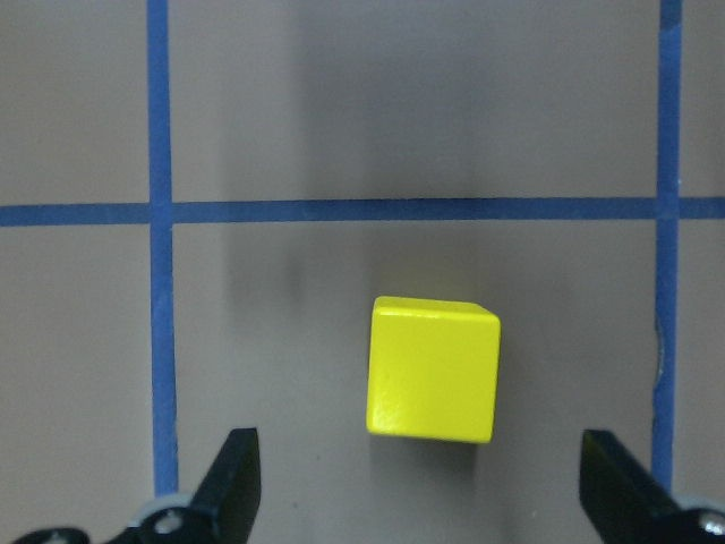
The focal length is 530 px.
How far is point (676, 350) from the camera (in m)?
0.251
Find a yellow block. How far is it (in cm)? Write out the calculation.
Position in the image: (434, 348)
Endpoints: (369, 364), (496, 374)
Size in the image = √((496 - 369)² + (374 - 364)²) = 127 px
True size ≈ 4.9 cm
Distance = focal length · true size / size in the image = 530 · 4.9 / 127 = 20.4 cm
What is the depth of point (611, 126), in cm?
24.5
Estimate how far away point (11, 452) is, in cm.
26.6
